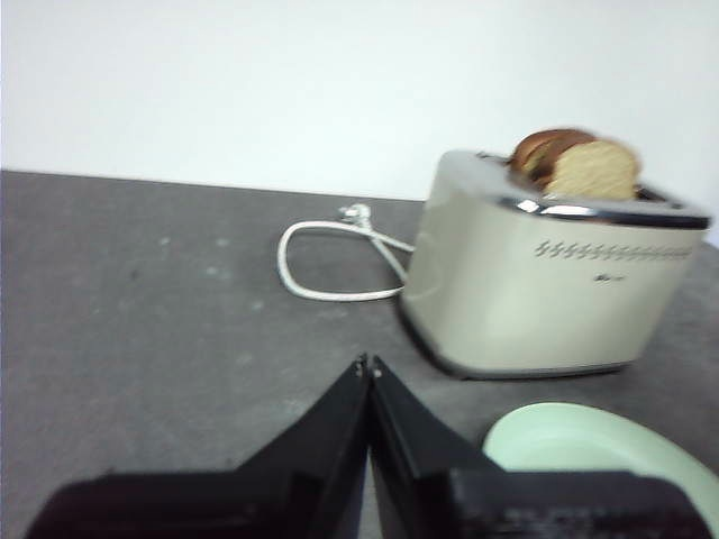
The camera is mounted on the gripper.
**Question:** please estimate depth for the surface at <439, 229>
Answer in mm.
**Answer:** It's 469 mm away.

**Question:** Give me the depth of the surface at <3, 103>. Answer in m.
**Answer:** It's roughly 0.649 m from the lens.

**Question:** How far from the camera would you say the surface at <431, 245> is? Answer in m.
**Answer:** That's 0.483 m.

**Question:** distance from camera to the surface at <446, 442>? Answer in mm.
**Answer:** Estimated at 86 mm.

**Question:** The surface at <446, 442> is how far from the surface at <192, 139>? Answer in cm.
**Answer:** roughly 75.0 cm

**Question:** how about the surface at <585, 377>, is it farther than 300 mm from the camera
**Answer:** Yes.

